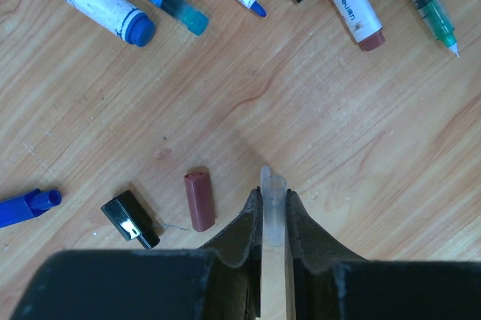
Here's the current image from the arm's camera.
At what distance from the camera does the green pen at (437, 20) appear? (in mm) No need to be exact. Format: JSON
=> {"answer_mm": 135}
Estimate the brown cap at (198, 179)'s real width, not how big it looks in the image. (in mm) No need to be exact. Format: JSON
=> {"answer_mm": 12}
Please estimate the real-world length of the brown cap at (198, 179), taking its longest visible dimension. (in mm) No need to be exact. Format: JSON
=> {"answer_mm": 31}
